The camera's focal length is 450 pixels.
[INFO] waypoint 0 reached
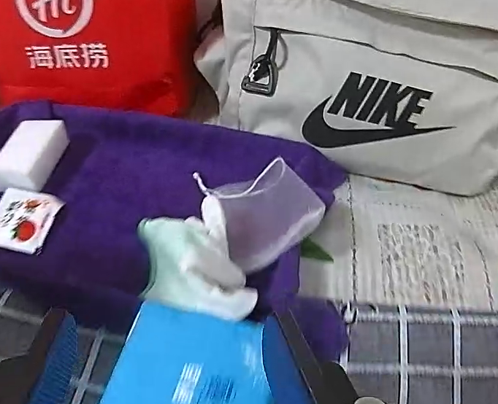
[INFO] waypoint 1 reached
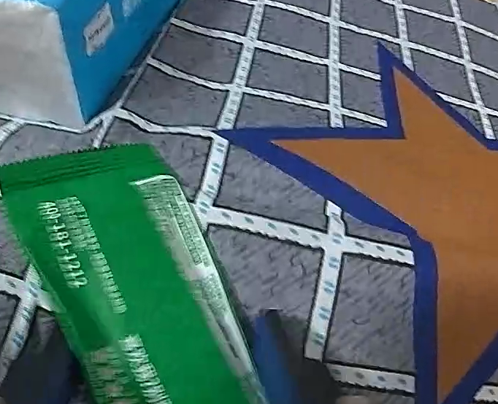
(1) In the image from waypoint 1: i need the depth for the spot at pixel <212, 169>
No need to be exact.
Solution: About 150 mm.
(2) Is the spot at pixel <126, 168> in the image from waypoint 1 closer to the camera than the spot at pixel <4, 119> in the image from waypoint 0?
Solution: Yes.
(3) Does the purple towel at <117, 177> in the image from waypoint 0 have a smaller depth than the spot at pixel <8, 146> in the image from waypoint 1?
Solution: No.
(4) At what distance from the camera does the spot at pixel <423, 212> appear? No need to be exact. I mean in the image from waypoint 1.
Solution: About 154 mm.
